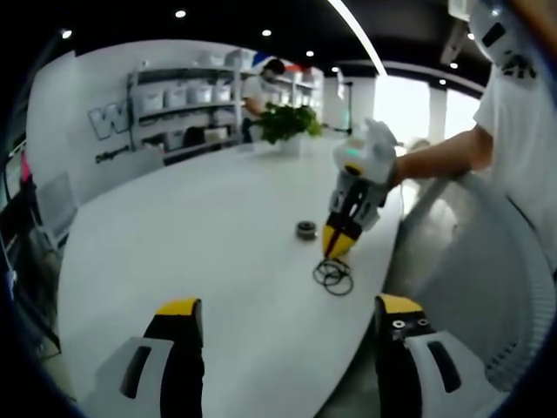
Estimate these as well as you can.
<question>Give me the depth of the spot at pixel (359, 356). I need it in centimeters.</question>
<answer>15.5 centimeters</answer>
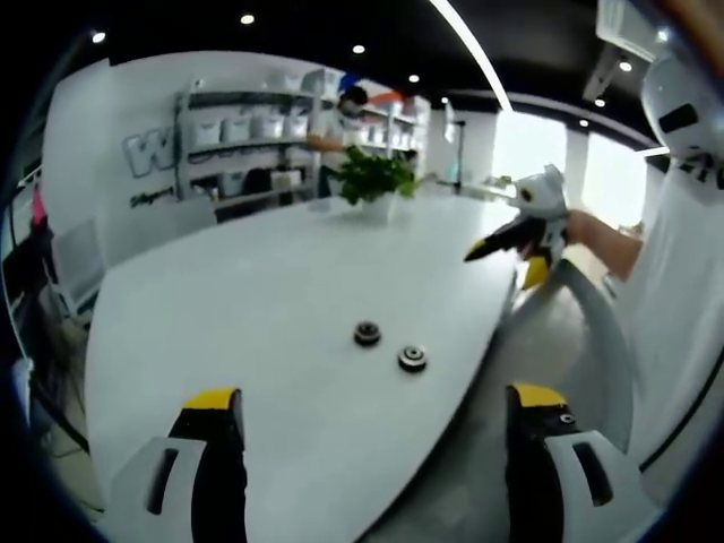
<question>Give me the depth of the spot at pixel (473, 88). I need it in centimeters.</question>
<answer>317.5 centimeters</answer>
